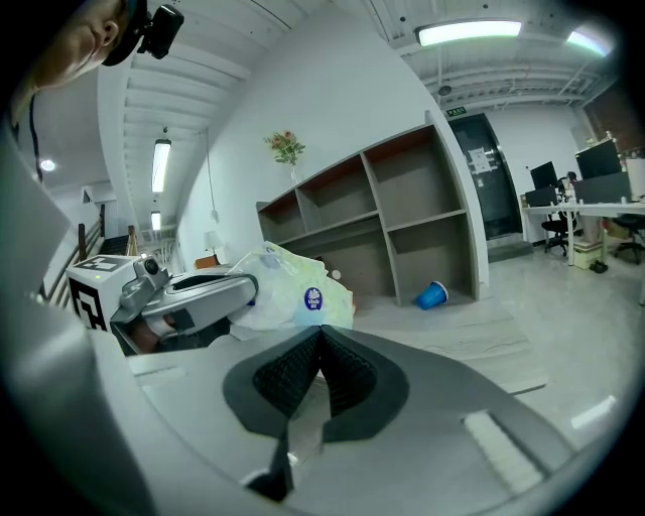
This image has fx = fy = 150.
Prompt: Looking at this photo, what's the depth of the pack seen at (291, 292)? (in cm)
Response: roughly 13.0 cm

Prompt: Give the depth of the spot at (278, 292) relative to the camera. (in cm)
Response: roughly 13.2 cm

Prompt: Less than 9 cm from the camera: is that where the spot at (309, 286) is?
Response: no

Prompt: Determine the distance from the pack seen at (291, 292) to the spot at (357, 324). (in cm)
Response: roughly 42.3 cm

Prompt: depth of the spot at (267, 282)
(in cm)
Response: roughly 13.7 cm

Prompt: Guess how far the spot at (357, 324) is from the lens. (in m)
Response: roughly 0.476 m

